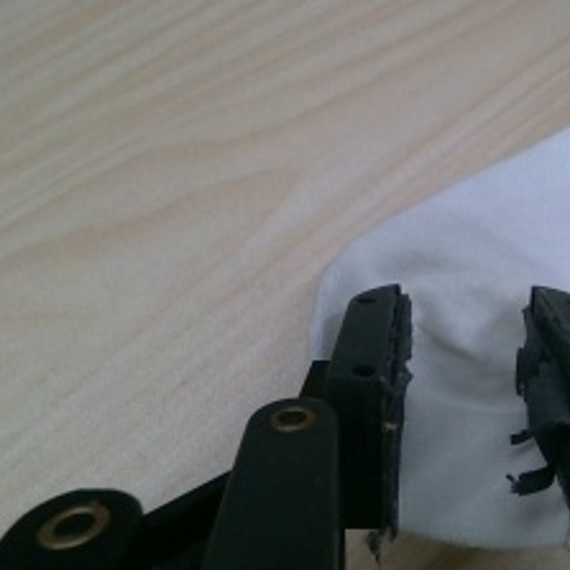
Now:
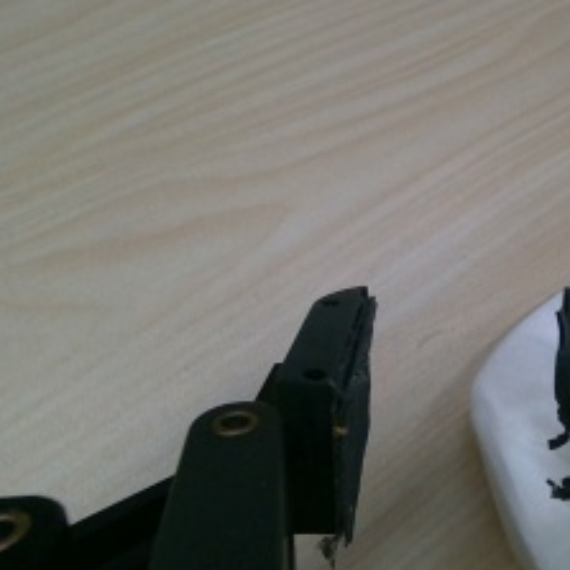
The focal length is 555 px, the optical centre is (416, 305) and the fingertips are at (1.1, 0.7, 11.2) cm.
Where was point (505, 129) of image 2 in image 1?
[558, 52]
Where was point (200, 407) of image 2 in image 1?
[203, 432]
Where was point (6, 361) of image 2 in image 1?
out of view
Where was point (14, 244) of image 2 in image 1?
out of view
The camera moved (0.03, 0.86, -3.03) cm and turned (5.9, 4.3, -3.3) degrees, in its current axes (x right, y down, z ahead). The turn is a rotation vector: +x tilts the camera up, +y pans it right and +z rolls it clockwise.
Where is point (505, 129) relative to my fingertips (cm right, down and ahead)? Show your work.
Same point in image 1: (558, 52)
Lens distortion: small
Without the rotation = (558, 52) rotated by (-5.9, -4.3, 3.3) degrees = (522, 128)
Shift in x = 522 − 505 = 17 px
Pixels from centre = 522 − 416 = 106 px
Depth = (focal length × move right − pixels from centre × move ahead) / shift = (555 × 0.03 − 106 × (-3.03)) / 17 = (16.65 − (-321.18)) / 17 = 337.83 / 17 = 19.9 cm
Right of the camera = (x − centre x) × depth / focal length = (505 − 416) × 19.9 / 555 = 3.2 cm
Down from the camera = (y − centre y) × depth / focal length = (129 − 305) × 19.9 / 555 = -6.3 cm
Offset = (right, down, depth) − fingertips = (3.2, -6.3, 19.9) − (1.1, 0.7, 11.2) = (2.1, -7.0, 8.7) cm
Between the fingers? no
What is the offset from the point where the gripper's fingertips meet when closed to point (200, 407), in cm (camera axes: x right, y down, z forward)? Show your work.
Same point in image 1: (203, 432)
Lens distortion: small
Without the rotation = (203, 432) rotated by (-5.9, -4.3, 3.3) degrees = (137, 485)
Shift in y = 485 − 407 = 78 px
Pixels from centre = 485 − 305 = 180 px
Depth = (focal length × move down − pixels from centre × move ahead) / shift = (555 × 0.86 − 180 × (-3.03)) / 78 = (477.3 − (-545.4)) / 78 = 1022.7 / 78 = 13.1 cm
Right of the camera = (x − centre x) × depth / focal length = (200 − 416) × 13.1 / 555 = -5.1 cm
Down from the camera = (y − centre y) × depth / focal length = (407 − 305) × 13.1 / 555 = 2.4 cm
Offset = (right, down, depth) − fingertips = (-5.1, 2.4, 13.1) − (1.1, 0.7, 11.2) = (-6.2, 1.7, 1.9) cm
Between the fingers? no
